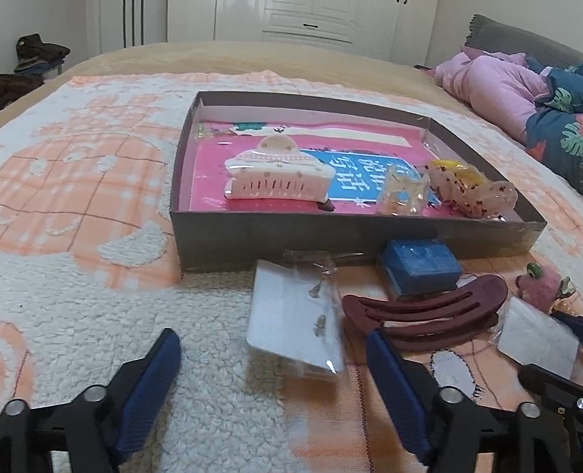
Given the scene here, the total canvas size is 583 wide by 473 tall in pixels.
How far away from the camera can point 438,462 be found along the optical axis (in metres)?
0.05

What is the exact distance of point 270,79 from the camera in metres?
0.49

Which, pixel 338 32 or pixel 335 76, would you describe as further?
pixel 338 32

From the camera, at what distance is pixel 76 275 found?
5.19 inches

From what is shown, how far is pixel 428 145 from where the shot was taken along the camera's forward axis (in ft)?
1.19

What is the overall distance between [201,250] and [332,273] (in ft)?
0.22

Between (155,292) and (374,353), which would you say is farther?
(155,292)

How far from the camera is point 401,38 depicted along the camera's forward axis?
7.360 ft

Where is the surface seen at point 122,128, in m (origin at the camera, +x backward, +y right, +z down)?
(-0.283, -0.183, -0.123)

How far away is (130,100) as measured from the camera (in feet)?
1.20

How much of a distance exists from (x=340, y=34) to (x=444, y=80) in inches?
61.70

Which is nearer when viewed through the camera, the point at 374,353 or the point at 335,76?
the point at 374,353

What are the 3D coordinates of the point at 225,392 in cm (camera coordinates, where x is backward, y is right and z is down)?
(-10.4, -2.5, 6.0)

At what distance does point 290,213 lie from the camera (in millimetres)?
142

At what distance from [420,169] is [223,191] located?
206 millimetres

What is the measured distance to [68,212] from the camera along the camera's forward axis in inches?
6.71

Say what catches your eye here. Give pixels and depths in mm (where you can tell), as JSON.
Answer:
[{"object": "orange-and-white fleece blanket", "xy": [50, 265], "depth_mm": 133}, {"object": "clear earring packet", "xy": [296, 324]}, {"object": "brown box", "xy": [321, 240], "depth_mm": 156}]

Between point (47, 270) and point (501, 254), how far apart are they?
322 millimetres
